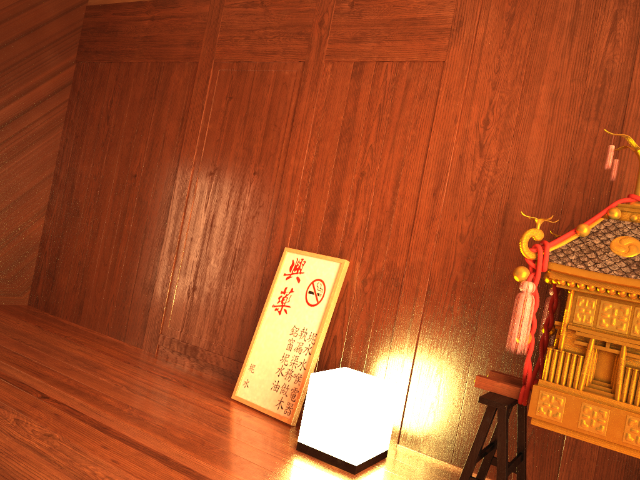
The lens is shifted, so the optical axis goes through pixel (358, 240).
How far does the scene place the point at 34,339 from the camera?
3.14m

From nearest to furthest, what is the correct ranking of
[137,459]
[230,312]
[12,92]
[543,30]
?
[137,459], [543,30], [230,312], [12,92]

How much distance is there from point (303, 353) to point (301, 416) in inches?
12.8

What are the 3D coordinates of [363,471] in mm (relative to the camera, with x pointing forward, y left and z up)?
(2160, -19, -905)

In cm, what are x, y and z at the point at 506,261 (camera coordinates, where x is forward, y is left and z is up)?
(236, -63, -9)

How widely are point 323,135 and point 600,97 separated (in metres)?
1.33

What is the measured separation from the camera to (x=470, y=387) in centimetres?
238

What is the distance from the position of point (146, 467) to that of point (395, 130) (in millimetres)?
1775

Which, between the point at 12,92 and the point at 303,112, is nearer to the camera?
the point at 303,112

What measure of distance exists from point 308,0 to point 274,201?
112cm

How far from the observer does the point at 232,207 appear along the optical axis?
314 centimetres

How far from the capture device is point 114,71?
3.78 m

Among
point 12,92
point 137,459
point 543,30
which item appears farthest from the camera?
point 12,92

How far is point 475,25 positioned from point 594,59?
0.56 meters

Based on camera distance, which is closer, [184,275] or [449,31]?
[449,31]

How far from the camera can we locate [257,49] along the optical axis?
3160mm

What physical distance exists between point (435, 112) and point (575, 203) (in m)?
0.76

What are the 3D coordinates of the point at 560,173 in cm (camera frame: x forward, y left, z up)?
(229, -84, 28)

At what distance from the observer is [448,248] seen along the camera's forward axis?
249cm

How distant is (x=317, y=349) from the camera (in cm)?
258

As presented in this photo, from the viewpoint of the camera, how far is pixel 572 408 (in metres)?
1.71

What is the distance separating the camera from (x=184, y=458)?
1.97 meters
